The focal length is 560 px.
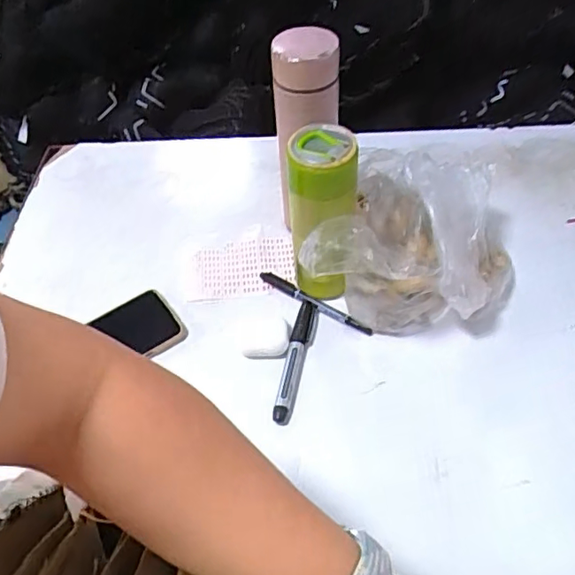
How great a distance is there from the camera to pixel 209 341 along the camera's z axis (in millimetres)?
593

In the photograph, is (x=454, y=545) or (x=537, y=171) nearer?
(x=454, y=545)

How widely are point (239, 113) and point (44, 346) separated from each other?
1.254 metres

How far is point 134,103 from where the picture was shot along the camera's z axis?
5.121ft

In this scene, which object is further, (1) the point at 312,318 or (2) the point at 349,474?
(1) the point at 312,318

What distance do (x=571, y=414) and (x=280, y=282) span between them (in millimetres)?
322

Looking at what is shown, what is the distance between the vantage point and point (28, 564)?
0.343 meters

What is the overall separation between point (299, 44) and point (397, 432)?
380 mm

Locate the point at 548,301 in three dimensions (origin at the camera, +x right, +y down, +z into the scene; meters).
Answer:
(0.282, 0.015, 0.604)

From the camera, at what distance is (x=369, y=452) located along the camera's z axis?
0.517 m

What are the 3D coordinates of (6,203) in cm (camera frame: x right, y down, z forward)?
(-102.3, -30.8, 203.2)

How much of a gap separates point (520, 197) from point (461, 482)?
15.16 inches

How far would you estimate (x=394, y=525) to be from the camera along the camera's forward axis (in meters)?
0.482

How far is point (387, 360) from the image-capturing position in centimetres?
57.1

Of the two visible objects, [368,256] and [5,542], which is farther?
[368,256]

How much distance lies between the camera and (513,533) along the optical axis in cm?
46.7

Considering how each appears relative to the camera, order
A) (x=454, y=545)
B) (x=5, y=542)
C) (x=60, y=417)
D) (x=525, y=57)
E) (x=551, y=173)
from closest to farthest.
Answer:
(x=60, y=417), (x=5, y=542), (x=454, y=545), (x=551, y=173), (x=525, y=57)

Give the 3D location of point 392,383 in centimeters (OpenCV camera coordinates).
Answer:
(10.4, 9.6, 55.6)

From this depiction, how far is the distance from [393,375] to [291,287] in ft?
0.504

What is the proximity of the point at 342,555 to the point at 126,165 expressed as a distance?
66.6 centimetres

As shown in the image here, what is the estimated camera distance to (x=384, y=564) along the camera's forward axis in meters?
0.319

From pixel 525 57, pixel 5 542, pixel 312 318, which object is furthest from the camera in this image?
pixel 525 57

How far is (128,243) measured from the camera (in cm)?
79.9
